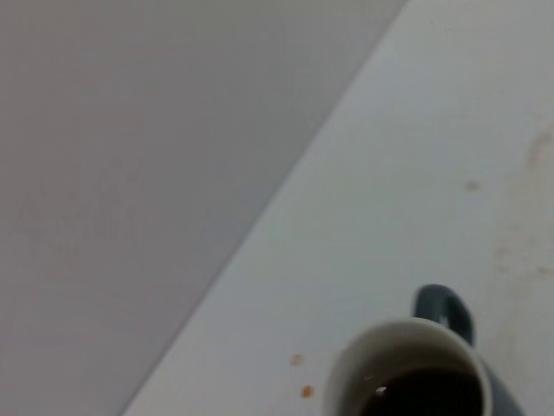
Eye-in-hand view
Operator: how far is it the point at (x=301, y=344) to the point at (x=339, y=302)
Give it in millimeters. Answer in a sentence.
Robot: The point at (x=301, y=344) and the point at (x=339, y=302) sit about 39 mm from each other.
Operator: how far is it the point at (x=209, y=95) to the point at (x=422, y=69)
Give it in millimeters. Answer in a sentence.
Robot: The point at (x=209, y=95) and the point at (x=422, y=69) sit about 208 mm from each other.
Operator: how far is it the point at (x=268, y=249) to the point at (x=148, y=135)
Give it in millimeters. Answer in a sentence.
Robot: The point at (x=268, y=249) and the point at (x=148, y=135) sit about 140 mm from each other.
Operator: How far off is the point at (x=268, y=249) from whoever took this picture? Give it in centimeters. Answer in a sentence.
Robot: The camera is separated from the point at (x=268, y=249) by 49.1 cm.
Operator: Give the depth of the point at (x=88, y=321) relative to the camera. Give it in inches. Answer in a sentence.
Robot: From the lens, the point at (x=88, y=321) is about 16.4 in away.
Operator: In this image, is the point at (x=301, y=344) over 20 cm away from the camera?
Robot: yep
